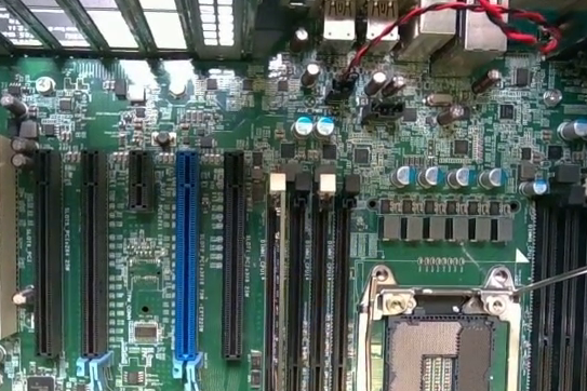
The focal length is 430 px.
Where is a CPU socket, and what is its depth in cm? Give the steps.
Position in the image: (437, 376)
Opposite edges: (357, 359), (519, 367)
Apparent span = √((519 - 357)² + (367 - 359)²) = 162 px
Real span ≈ 7.8 cm
Distance = focal length × real span / apparent span = 430 × 7.8 / 162 = 20.7 cm
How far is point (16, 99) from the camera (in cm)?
18.2
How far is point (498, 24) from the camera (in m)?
0.094
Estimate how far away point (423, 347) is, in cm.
19.6
